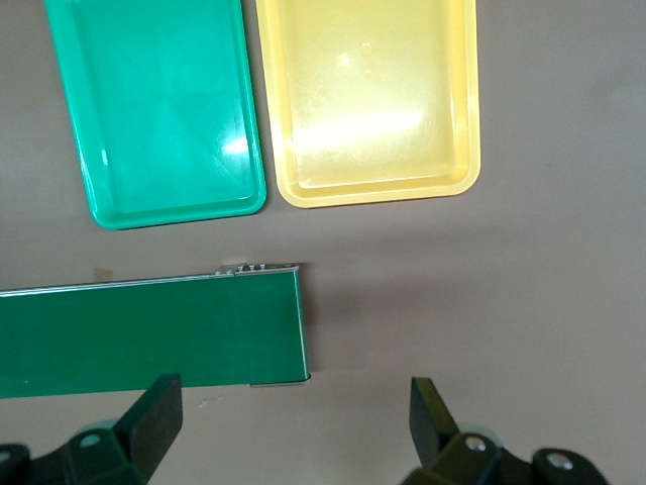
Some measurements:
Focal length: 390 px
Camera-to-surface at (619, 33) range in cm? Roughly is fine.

49 centimeters.

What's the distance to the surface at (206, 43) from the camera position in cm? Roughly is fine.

52 centimeters.

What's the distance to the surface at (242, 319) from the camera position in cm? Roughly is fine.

51 centimeters.

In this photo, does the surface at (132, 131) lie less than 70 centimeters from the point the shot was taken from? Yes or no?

Yes.

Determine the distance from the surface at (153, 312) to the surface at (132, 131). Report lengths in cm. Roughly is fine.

25 centimeters.

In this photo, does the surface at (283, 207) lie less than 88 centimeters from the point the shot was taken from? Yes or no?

Yes.

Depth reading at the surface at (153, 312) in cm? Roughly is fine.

51 centimeters.

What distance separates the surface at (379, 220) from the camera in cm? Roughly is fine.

55 centimeters.

